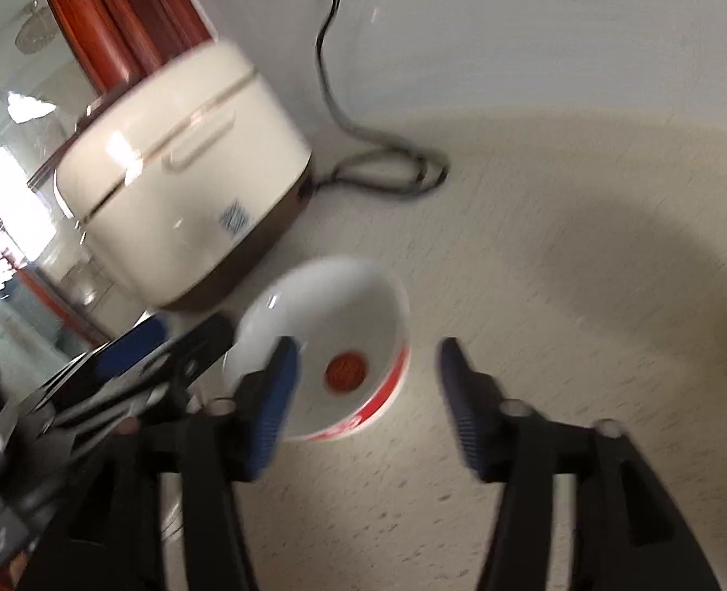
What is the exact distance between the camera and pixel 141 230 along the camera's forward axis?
0.790 feet

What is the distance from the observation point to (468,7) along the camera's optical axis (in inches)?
7.42

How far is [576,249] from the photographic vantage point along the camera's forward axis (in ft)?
0.709

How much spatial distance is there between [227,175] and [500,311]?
0.255 meters

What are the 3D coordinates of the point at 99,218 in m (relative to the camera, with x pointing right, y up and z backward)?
(-0.237, 0.061, -0.225)

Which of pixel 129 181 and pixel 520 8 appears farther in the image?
pixel 129 181

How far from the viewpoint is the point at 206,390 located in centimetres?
27.8

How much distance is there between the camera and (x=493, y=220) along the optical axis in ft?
0.890

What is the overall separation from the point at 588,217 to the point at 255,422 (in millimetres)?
276

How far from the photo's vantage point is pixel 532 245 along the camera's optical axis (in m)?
0.238

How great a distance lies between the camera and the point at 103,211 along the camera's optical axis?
0.724 ft

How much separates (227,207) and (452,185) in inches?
8.86

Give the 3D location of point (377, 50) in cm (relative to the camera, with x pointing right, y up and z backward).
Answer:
(1.3, 24.6, -27.2)

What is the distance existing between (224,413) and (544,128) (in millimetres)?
316

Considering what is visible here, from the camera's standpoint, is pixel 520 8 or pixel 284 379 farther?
pixel 520 8

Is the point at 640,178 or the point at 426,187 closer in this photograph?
the point at 640,178

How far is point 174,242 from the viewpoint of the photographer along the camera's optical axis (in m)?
0.261
